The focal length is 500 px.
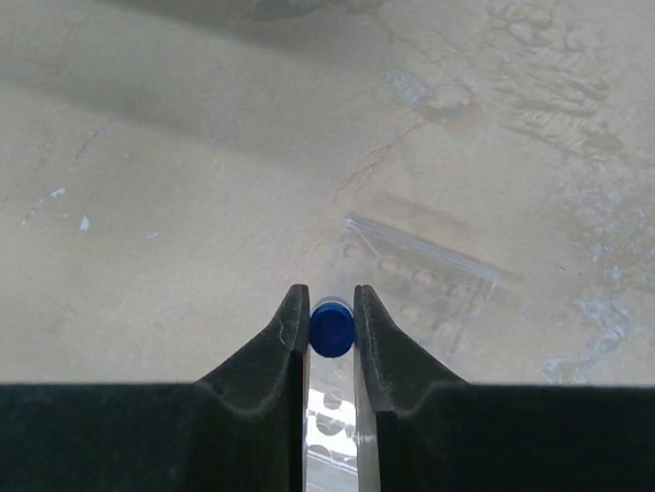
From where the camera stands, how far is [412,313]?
0.259 meters

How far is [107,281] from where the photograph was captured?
27.0 cm

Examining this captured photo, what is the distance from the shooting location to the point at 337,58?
255 mm

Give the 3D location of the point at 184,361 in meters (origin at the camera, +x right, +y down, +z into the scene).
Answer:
(-0.077, 0.062, 0.271)

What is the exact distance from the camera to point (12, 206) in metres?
0.270

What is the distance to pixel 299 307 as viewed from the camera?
0.123 metres

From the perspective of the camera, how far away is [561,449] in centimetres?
3.1

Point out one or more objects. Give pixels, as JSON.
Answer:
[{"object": "blue-capped clear tube", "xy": [330, 328]}, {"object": "clear plastic tube rack", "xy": [428, 265]}]

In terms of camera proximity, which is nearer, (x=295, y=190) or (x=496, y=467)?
(x=496, y=467)

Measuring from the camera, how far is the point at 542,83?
9.85 inches

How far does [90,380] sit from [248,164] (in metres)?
0.147

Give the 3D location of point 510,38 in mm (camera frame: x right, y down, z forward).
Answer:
(93, -105, 250)

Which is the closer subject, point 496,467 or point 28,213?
point 496,467

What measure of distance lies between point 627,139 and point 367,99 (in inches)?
5.30

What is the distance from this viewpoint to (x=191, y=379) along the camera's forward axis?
27.1 centimetres

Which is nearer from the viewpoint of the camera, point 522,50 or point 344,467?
point 522,50

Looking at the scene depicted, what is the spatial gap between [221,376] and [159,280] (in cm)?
19.8

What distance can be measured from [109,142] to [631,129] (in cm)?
27.0
